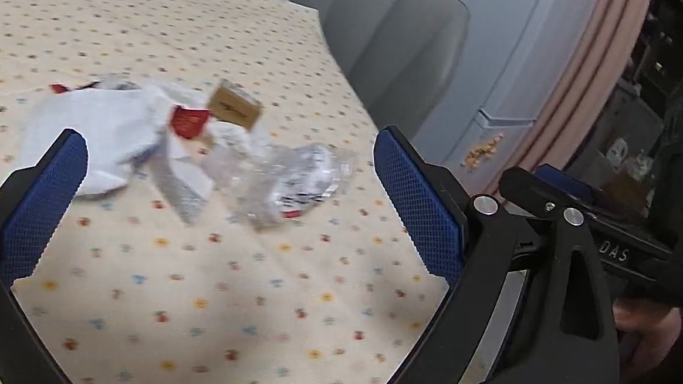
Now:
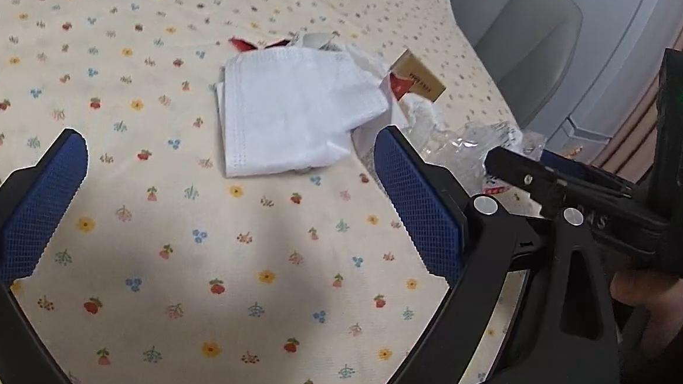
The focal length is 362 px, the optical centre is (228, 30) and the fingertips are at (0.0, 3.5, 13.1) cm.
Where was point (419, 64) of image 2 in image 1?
[228, 93]
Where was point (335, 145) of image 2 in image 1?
[107, 174]
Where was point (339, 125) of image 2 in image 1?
[110, 158]
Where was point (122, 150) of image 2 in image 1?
out of view
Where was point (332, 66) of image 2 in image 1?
[121, 104]
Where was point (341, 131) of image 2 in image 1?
[112, 163]
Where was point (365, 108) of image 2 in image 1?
[134, 142]
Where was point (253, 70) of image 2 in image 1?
[51, 111]
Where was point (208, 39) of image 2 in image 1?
[31, 86]
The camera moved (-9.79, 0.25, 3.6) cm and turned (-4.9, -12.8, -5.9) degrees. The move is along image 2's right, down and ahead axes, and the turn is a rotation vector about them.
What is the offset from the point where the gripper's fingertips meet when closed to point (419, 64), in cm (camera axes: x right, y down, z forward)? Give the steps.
Same point in image 1: (228, 93)
Lens distortion: too large to triangulate
Depth ≈ 28.1 cm
Right of the camera ≈ 16.5 cm
Down from the camera ≈ 2.9 cm
Offset = (right, down, depth) - fingertips = (16.5, 2.9, 28.1) - (0.0, 3.5, 13.1) = (16.5, -0.6, 15.0) cm
If I closed now, would that point be between the fingertips? no
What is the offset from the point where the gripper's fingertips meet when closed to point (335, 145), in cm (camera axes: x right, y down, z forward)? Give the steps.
Same point in image 1: (107, 174)
Lens distortion: too large to triangulate
Depth ≈ 19.4 cm
Right of the camera ≈ 6.1 cm
Down from the camera ≈ 6.6 cm
Offset = (right, down, depth) - fingertips = (6.1, 6.6, 19.4) - (0.0, 3.5, 13.1) = (6.1, 3.1, 6.3) cm
If I closed now, would that point be between the fingertips? no
